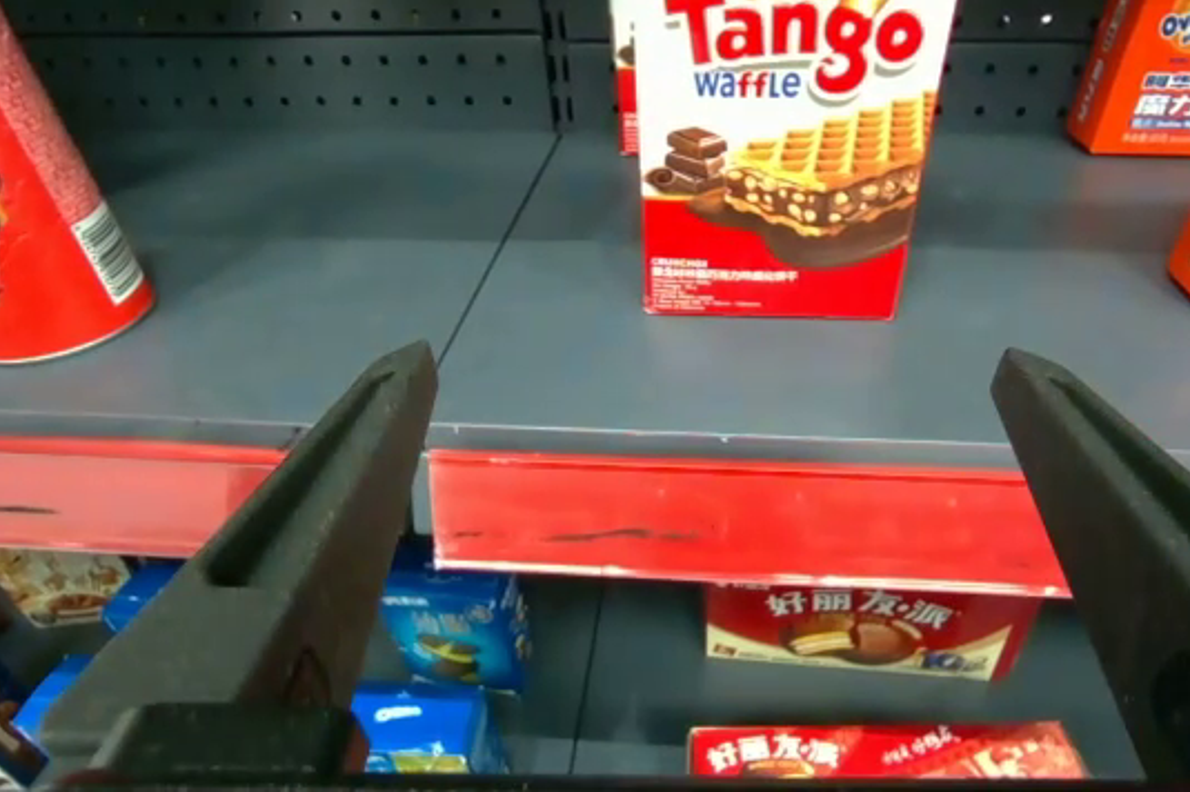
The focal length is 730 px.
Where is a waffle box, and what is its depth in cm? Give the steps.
Location: (788, 76)
Edge pixels: (641, 155), (926, 155)
Apparent size = 926 - 641 = 285 px
True size ≈ 9.6 cm
Distance = focal length * true size / apparent size = 730 * 9.6 / 285 = 24.6 cm
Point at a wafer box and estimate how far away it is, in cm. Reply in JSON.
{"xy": [1184, 38], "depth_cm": 37.2}
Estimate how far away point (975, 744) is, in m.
0.450
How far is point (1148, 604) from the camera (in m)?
0.083
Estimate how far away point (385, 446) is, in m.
0.100
